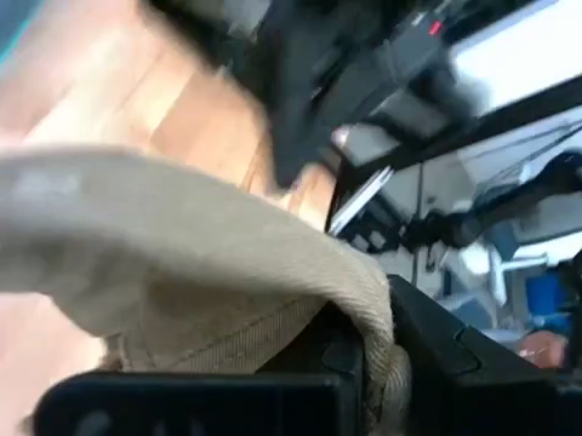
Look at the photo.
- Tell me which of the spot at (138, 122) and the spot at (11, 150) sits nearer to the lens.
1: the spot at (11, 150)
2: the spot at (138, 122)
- 1
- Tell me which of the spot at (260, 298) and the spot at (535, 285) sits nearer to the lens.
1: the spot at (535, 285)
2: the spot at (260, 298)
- 2
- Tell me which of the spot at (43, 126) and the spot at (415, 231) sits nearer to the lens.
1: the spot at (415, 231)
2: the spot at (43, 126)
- 2
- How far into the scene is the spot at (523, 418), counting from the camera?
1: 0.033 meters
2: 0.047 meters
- 1
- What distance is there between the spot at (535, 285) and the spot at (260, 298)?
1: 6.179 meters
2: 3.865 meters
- 2
